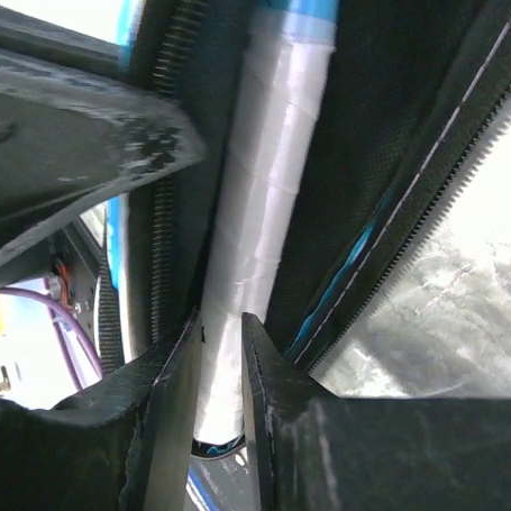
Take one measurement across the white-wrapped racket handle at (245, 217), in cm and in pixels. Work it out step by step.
Actual size ≈ 2.2 cm
Endpoints: (217, 212), (287, 226)
Size in the image = sqrt((287 - 217)^2 + (226 - 212)^2) = 71 px
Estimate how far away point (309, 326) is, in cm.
17.1
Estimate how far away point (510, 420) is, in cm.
3.3
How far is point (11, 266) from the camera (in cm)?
35.9
